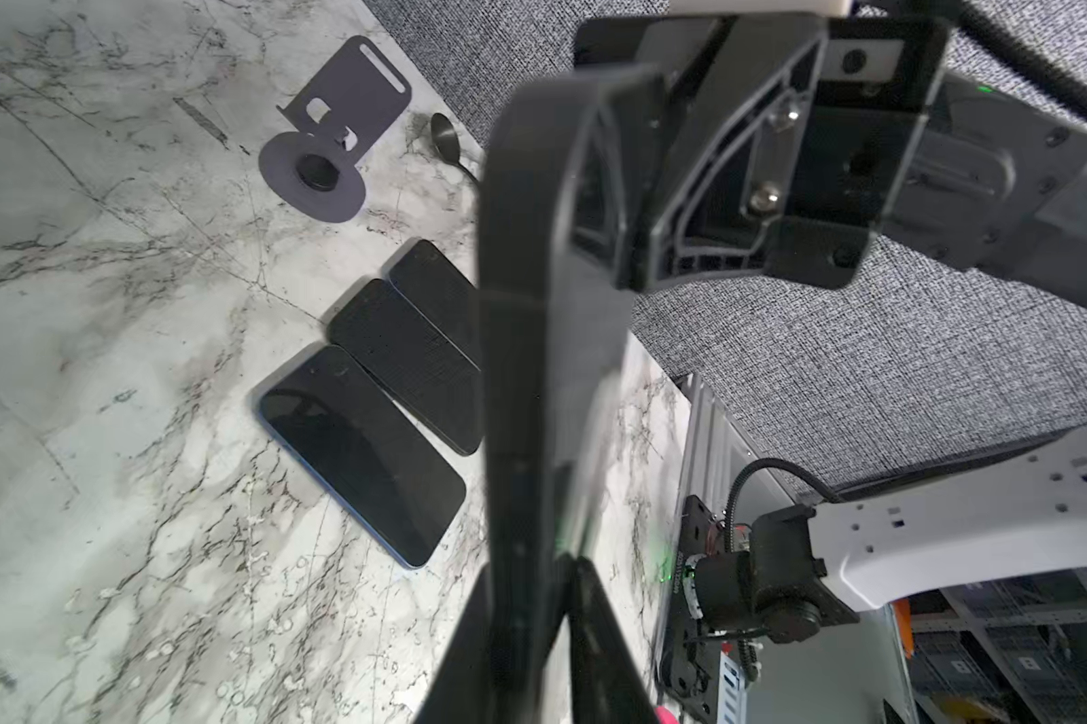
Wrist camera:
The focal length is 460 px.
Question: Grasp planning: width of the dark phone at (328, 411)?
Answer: Roughly 0.068 m.

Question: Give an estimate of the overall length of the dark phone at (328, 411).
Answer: Roughly 0.146 m.

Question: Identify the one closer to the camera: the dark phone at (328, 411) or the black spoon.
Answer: I'd say the dark phone.

